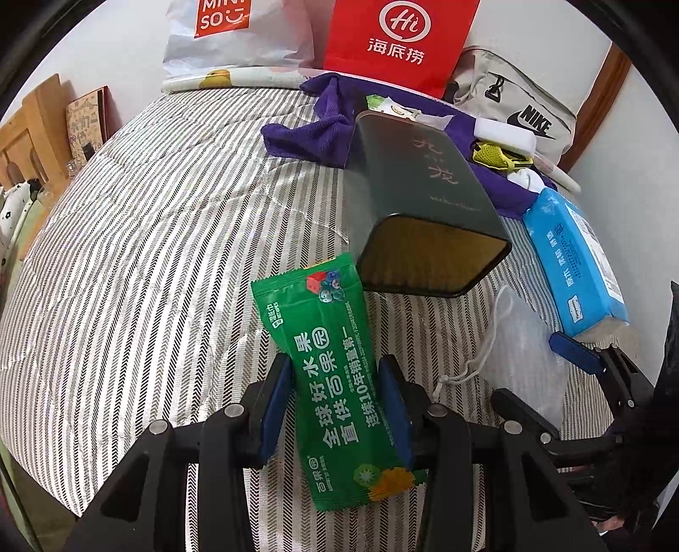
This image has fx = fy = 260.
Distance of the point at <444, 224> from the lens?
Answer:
Its depth is about 10.5 centimetres.
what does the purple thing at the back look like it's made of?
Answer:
Soft fabric, like a towel
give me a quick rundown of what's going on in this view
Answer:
A gripper is positioned around a green packet lying on a striped, quilted surface. Behind it are a dark tin, a blue and white carton, a white mesh pouch and a purple cloth with small items on it. Several bags with logos stand along the back by the wall.
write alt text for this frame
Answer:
Black gripper jaws on either side of a green packet on a striped surface, with a dark tin and shopping bags behind.
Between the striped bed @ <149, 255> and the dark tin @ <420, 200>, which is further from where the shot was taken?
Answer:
I think the striped bed.
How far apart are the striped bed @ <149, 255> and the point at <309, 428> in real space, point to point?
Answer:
Roughly 14.2 centimetres in a straight line.
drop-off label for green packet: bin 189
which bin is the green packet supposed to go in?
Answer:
Bin 189
